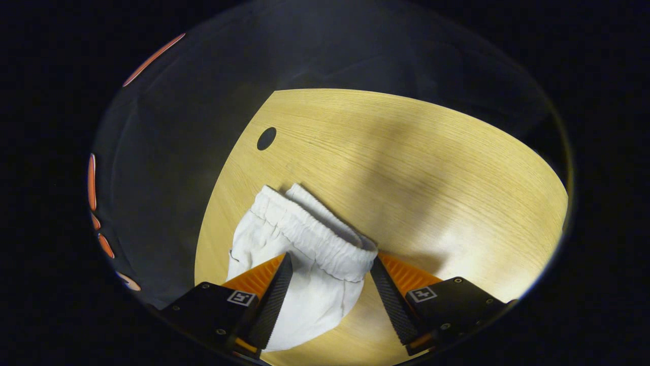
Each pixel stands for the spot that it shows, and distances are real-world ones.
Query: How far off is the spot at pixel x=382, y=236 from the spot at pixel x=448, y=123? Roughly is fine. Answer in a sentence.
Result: A string stretched from the spot at pixel x=448, y=123 to the spot at pixel x=382, y=236 would measure 140 mm.
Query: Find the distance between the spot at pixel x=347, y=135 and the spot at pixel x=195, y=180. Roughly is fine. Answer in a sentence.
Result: The distance separating the spot at pixel x=347, y=135 and the spot at pixel x=195, y=180 is roughly 398 mm.
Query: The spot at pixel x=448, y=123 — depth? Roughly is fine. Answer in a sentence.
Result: The estimated depth of the spot at pixel x=448, y=123 from the camera is 115 mm.
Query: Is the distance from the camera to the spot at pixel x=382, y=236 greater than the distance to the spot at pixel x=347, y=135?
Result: No
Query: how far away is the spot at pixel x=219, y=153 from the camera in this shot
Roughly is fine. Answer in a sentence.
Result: From where the picture was taken, the spot at pixel x=219, y=153 is about 351 mm away.
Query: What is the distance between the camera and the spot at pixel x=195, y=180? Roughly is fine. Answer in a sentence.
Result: The distance between the camera and the spot at pixel x=195, y=180 comes out to 325 mm.
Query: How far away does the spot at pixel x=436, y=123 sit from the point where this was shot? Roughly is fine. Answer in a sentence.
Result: The depth of the spot at pixel x=436, y=123 is 122 mm.
